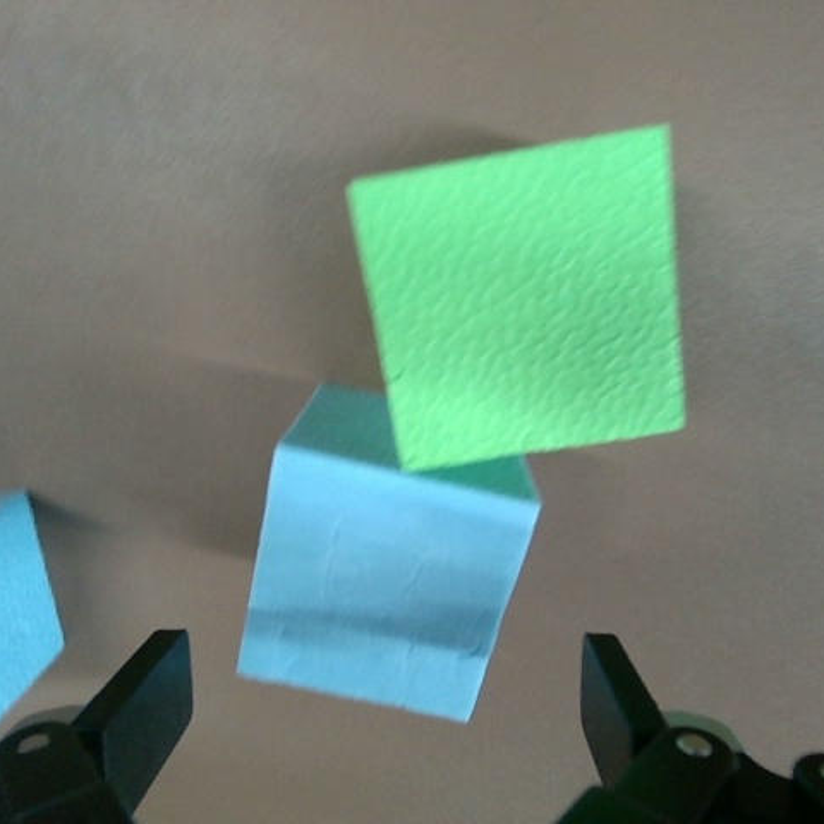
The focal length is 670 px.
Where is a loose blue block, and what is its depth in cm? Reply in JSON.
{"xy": [390, 575], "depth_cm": 15.3}
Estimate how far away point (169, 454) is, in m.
0.209
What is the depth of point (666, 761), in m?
0.101
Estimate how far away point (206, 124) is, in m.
0.180
